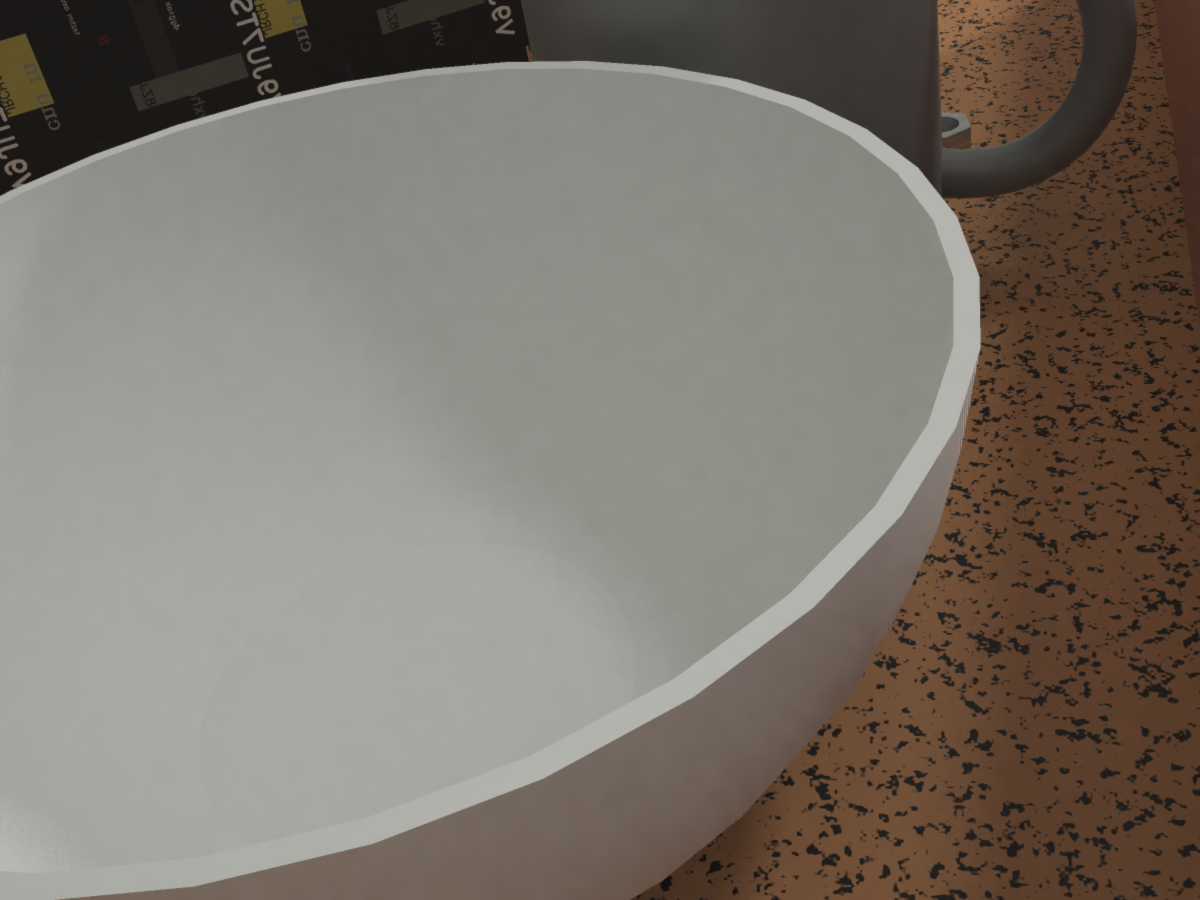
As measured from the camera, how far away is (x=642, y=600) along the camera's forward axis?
239mm

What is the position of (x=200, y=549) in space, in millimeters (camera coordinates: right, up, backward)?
(-70, -17, -259)

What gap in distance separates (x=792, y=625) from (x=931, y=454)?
0.028 m

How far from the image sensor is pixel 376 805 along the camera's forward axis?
21.5 centimetres

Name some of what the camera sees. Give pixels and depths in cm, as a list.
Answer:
- bowl [456,480]: 26.9 cm

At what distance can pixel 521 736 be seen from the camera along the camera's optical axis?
221 mm

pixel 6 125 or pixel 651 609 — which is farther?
pixel 6 125

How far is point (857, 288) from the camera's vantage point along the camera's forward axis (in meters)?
0.218

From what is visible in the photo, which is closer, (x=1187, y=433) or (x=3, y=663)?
(x=3, y=663)

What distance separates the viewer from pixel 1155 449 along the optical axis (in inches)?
10.04

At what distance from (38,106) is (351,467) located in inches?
5.97

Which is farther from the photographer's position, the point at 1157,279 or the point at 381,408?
the point at 1157,279

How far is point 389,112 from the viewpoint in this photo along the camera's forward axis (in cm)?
26.3

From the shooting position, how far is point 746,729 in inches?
5.57

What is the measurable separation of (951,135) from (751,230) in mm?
127

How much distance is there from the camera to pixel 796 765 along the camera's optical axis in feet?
0.698

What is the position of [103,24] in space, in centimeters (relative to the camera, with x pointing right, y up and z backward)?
(-11.9, 10.2, -35.3)

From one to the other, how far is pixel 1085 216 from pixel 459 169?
141mm
